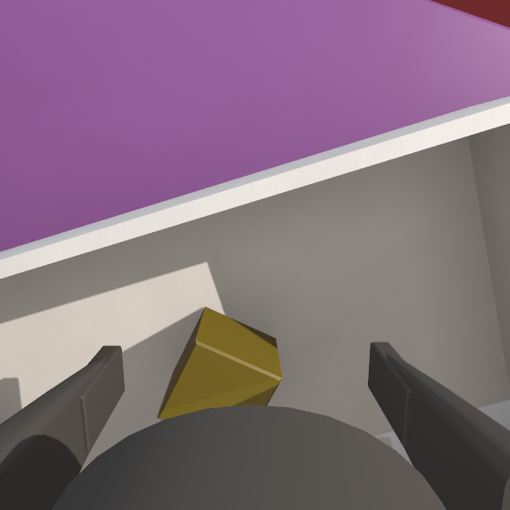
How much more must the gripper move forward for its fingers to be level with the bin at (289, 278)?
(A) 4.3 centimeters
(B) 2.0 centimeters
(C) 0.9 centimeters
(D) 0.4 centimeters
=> (A) 4.3 centimeters
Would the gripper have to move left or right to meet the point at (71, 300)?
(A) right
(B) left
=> (B) left
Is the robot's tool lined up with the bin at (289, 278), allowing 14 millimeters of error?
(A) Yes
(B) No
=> (B) No
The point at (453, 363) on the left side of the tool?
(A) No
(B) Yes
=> (A) No
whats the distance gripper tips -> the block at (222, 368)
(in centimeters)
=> 1.1 centimeters
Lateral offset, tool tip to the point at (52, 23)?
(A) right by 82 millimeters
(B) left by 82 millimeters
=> (B) left by 82 millimeters
